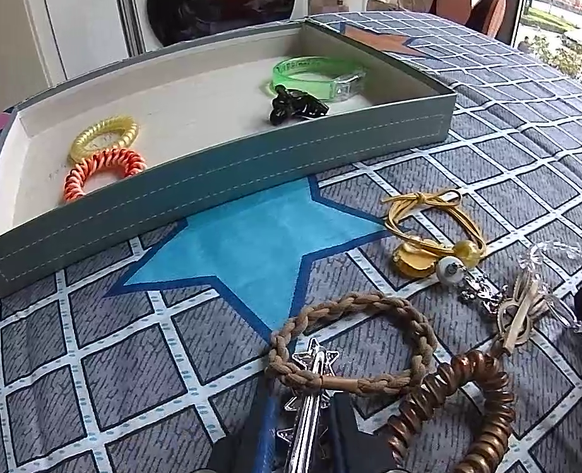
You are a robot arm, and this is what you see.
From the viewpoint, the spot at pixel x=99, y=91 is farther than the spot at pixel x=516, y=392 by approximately 7 inches.
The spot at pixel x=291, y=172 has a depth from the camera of 8 inches.
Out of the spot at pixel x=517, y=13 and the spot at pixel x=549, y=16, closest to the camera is the spot at pixel x=517, y=13.
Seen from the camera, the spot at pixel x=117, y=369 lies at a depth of 5 inches.
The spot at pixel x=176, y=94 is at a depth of 12 inches.
